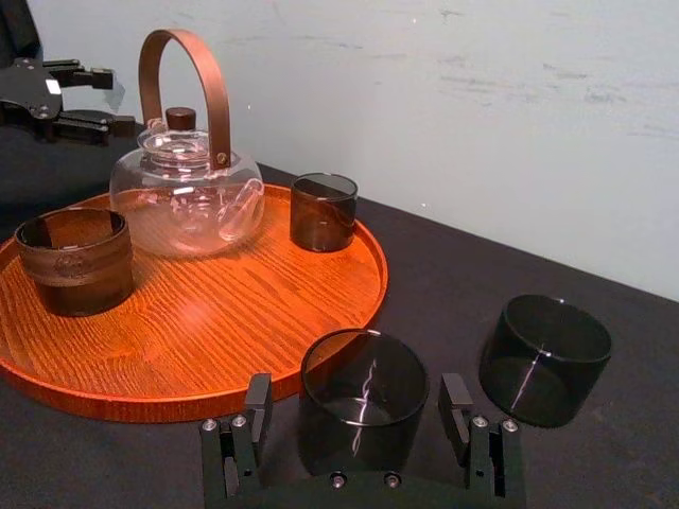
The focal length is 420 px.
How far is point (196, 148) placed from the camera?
36.6 cm

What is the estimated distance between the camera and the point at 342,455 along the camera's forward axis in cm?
19.9

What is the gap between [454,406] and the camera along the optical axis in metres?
0.160

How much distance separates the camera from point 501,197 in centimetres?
47.0

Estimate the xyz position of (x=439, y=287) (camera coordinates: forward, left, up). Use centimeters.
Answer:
(38.9, -9.1, -2.5)

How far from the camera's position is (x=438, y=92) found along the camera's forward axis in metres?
0.462

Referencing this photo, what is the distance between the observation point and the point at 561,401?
25.0 centimetres

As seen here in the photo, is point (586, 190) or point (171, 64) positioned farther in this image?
point (171, 64)

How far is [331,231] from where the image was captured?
405mm

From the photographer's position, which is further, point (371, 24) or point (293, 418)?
point (371, 24)

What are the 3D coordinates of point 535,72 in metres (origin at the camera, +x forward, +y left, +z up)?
(0.406, -0.190, 0.185)

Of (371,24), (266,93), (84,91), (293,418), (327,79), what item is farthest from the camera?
(84,91)

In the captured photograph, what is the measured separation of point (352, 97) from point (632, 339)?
39.5cm

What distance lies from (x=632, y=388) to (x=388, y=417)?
0.610 feet

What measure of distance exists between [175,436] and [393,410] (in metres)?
0.128

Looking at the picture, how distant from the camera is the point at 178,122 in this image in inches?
14.38

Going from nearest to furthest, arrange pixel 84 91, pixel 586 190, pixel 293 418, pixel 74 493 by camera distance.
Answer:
1. pixel 74 493
2. pixel 293 418
3. pixel 586 190
4. pixel 84 91

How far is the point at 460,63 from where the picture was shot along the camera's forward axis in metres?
0.438

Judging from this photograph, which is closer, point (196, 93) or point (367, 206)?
point (367, 206)

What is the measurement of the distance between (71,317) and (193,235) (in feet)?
0.369

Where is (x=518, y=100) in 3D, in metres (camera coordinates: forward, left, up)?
(0.423, -0.180, 0.164)

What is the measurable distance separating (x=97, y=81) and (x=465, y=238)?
1.364 feet

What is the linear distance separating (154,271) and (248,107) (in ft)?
1.128
